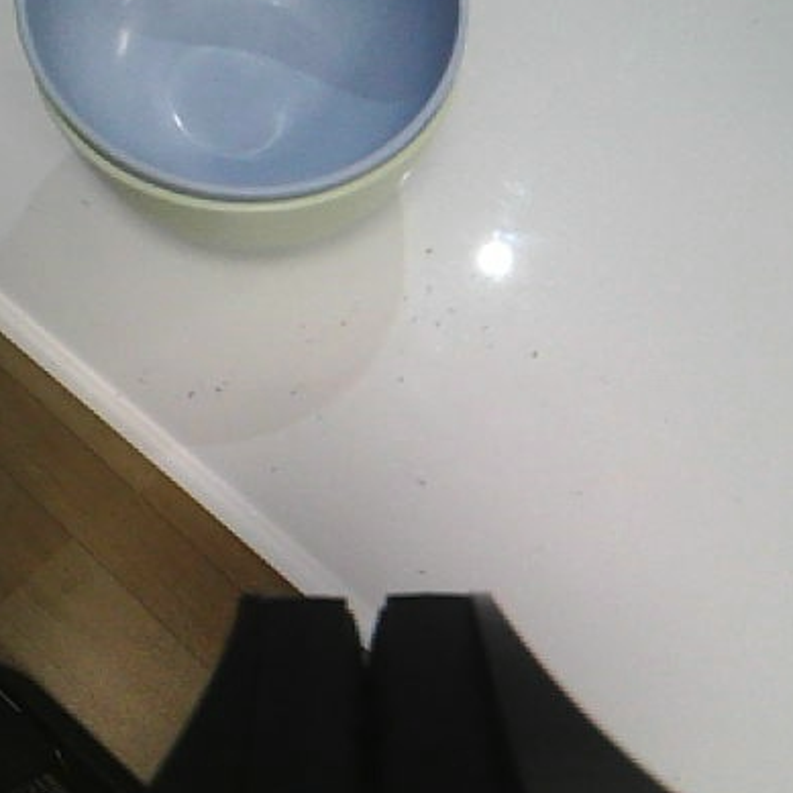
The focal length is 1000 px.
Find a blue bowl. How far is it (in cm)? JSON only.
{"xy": [247, 68], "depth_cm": 36.0}
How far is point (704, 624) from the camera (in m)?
0.302
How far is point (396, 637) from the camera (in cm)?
10.6
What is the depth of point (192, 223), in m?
0.313
